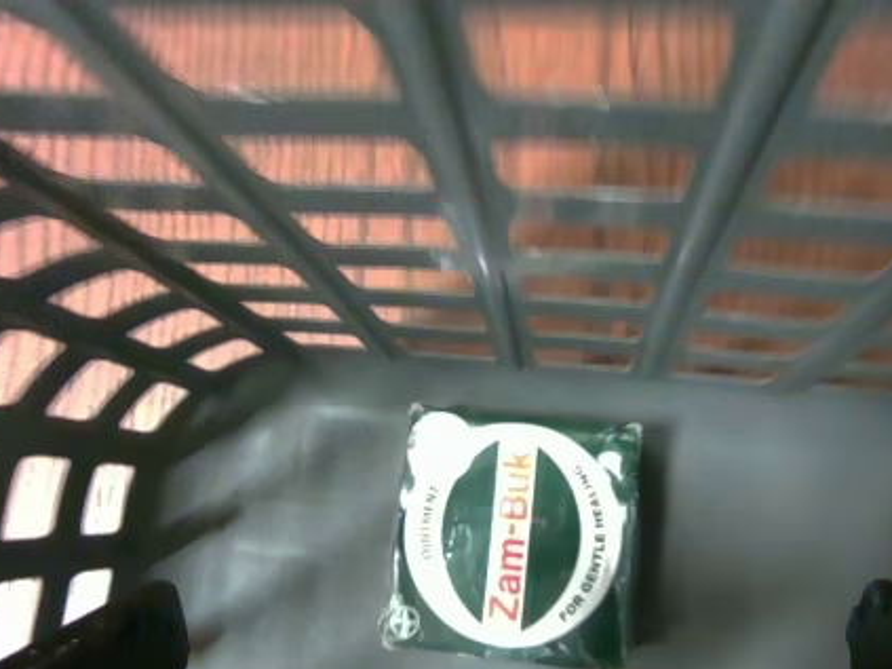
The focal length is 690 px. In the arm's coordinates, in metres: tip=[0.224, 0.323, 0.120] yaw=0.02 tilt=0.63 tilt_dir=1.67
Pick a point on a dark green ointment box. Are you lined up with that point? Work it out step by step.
Dark green ointment box: at (519, 486)
Going straight down, the gripper lands at: (528, 569)
Offset right in the picture ≈ -0.002 m
Offset up in the picture ≈ 0.021 m
Picture right, in the arm's axes = (cos(yaw), sin(yaw)) = (cos(0.02), sin(0.02)) = (1.000, 0.020)
Picture up, in the arm's axes = (-sin(yaw), cos(yaw)) = (-0.020, 1.000)
Move = offset right × picture right + offset up × picture up = -0.002 × (1.000, 0.020) + 0.021 × (-0.020, 1.000) = (-0.002, 0.021) m
Goal = tip + move = (0.224, 0.323) + (-0.002, 0.021) = (0.222, 0.344) m
Distance to move = √((-0.002)² + 0.021²) = 0.021 m
Lined up (within 0.02 m)? 0.021 ≥ 0.02, so no
